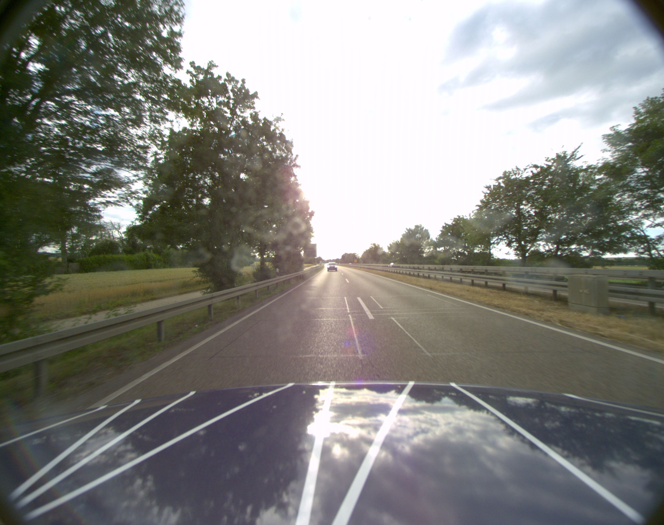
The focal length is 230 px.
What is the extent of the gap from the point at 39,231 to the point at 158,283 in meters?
16.5

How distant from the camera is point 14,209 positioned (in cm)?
498

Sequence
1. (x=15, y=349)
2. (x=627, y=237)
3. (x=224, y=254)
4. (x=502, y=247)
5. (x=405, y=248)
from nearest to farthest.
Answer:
1. (x=15, y=349)
2. (x=224, y=254)
3. (x=627, y=237)
4. (x=502, y=247)
5. (x=405, y=248)

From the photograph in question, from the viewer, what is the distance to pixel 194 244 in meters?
10.1

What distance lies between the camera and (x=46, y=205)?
5.38 meters

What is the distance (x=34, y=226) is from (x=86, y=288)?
47.8ft

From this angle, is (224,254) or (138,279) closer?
(224,254)

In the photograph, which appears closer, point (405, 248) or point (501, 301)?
point (501, 301)

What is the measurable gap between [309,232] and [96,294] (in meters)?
18.5

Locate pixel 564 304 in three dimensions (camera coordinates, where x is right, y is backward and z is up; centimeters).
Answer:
(849, -855, -146)

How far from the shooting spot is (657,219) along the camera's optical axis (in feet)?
55.0

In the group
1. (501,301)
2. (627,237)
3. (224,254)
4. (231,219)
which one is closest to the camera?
(501,301)

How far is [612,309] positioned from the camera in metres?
7.44

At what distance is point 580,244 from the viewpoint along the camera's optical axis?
2002cm

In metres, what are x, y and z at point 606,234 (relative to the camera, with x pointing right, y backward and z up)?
(25.42, -21.69, 2.88)

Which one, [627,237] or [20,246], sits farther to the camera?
[627,237]

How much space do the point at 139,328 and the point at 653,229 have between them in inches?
1149

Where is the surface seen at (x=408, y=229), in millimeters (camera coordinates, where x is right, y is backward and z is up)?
(19554, -60591, 9278)

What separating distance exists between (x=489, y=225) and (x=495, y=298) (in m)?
17.3

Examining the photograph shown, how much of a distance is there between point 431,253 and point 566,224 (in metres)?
33.3

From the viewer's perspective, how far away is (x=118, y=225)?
57958mm

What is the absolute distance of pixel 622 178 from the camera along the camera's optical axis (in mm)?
15536

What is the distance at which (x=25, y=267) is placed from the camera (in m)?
5.12
